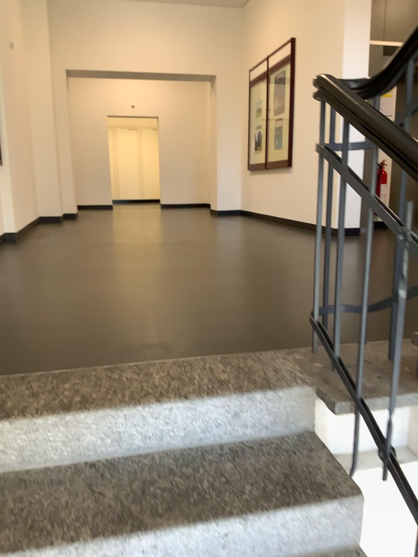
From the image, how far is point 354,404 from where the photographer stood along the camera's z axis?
135cm

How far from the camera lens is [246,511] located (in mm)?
1147

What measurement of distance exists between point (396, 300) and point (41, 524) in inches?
39.3

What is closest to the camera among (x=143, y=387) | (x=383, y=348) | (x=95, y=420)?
(x=95, y=420)

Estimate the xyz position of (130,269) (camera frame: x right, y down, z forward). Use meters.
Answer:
(-0.56, -0.02, 3.36)

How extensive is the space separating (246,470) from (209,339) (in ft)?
2.16

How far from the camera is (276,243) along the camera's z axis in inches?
177

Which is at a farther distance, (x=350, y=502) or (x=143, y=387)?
(x=143, y=387)

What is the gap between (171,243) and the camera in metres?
4.50

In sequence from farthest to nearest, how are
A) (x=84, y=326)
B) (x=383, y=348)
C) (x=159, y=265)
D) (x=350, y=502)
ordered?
(x=159, y=265), (x=84, y=326), (x=383, y=348), (x=350, y=502)

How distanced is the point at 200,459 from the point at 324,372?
0.51 metres

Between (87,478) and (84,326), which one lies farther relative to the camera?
(84,326)

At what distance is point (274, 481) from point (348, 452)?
1.15 ft

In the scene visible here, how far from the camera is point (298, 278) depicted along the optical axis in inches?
120

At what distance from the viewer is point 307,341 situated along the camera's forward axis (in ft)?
6.13

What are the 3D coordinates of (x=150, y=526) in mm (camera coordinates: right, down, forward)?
(-137, 601, 1101)

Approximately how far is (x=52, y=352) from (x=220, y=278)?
1.47 metres

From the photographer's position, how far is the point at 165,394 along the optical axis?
143cm

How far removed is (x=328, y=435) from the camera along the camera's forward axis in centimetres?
148

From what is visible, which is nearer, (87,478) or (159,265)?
(87,478)

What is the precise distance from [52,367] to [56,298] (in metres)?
1.03

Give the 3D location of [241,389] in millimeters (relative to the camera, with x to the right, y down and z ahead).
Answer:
(105, 366, 1454)

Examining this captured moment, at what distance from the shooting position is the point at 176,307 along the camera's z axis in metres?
2.39
